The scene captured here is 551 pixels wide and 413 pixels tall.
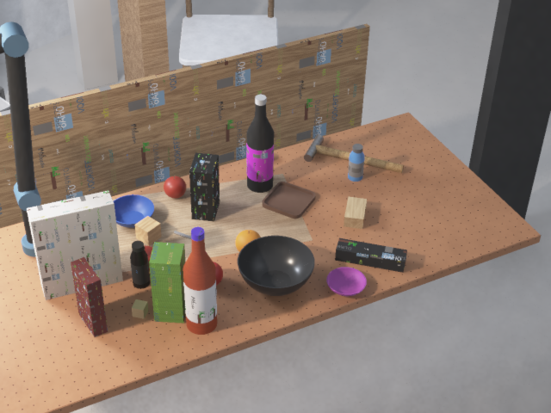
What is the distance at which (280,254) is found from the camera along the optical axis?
252.7cm

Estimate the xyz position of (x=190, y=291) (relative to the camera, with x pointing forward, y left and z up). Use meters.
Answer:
(2.254, 0.199, -0.199)

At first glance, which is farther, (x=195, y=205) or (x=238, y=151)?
(x=238, y=151)

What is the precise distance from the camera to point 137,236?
2.60 metres

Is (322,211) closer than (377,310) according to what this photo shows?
Yes

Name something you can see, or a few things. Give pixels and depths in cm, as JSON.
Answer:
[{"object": "bottle", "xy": [355, 163], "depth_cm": 277.7}, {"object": "block", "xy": [139, 309], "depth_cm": 236.1}]

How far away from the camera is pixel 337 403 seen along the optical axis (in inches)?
130.99

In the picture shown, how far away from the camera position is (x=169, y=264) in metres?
2.25

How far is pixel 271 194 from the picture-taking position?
9.051 feet

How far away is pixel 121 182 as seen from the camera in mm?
3104

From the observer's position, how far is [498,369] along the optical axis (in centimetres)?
345.7

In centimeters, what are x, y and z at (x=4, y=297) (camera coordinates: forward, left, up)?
(242.8, 68.3, -22.9)

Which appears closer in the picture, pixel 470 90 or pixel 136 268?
pixel 136 268

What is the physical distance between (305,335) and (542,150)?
1648mm

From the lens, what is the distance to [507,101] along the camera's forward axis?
353.7 centimetres

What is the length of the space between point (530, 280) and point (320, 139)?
1337 millimetres

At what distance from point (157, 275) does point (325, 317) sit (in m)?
0.45

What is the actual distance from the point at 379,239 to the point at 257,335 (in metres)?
0.48
